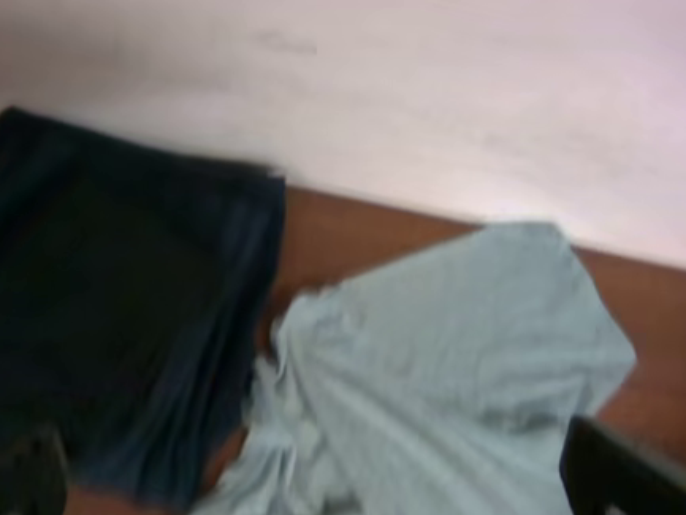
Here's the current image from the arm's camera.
[request] Which is nearer to us in this shot, point (46, 27) or point (498, 19)?
(1) point (46, 27)
(2) point (498, 19)
[reply] (2)
[request] Which is nearer to us in this shot, point (539, 487) or point (114, 7)?
(1) point (539, 487)
(2) point (114, 7)
[reply] (2)
[request] Which is nearer to us in this shot, point (422, 108) or point (518, 289)?
(1) point (422, 108)
(2) point (518, 289)
[reply] (1)
[request] How much distance separates the camera from point (184, 27)?
(1) 89 centimetres
(2) 30 centimetres
(3) 51 centimetres
[reply] (2)
